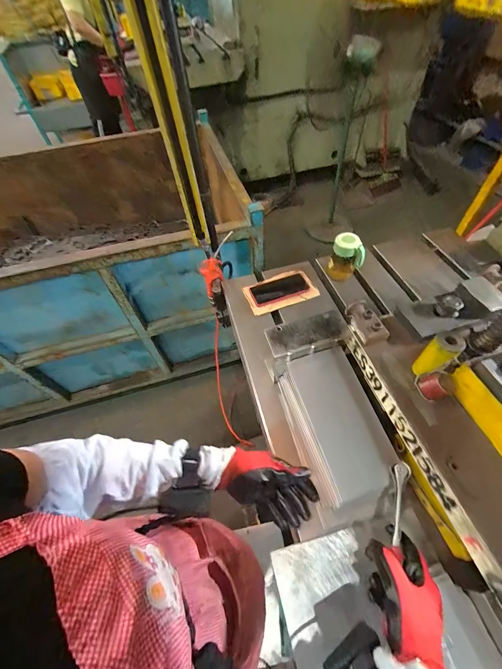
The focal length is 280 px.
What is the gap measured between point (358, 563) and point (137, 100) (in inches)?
113.08

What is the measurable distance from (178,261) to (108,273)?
0.26 metres

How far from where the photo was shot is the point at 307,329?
57.6 centimetres

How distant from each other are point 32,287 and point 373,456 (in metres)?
1.26

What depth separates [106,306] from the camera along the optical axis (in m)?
1.19

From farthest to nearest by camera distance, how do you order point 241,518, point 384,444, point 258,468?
point 241,518
point 384,444
point 258,468

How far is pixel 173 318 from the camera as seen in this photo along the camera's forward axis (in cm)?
133.3

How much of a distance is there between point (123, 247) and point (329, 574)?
3.340 feet

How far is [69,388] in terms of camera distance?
1566 millimetres

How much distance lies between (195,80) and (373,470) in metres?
2.69

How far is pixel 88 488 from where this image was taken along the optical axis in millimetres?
353

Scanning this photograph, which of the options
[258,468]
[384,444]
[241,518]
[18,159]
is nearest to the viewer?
[258,468]

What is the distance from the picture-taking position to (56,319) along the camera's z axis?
3.936ft

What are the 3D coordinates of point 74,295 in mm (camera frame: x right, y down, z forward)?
(-710, -158, 1123)

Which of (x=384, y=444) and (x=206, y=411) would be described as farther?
(x=206, y=411)

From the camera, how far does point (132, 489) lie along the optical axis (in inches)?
14.89

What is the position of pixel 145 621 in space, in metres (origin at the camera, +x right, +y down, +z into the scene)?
(-0.077, 0.210, 0.204)

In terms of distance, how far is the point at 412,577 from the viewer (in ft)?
1.15

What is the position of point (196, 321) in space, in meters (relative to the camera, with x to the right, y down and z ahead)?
(-0.262, -0.064, 1.342)

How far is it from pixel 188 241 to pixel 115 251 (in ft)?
0.83

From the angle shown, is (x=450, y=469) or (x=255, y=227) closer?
(x=450, y=469)

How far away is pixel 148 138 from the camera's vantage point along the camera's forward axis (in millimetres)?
1613

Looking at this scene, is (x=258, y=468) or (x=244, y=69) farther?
(x=244, y=69)
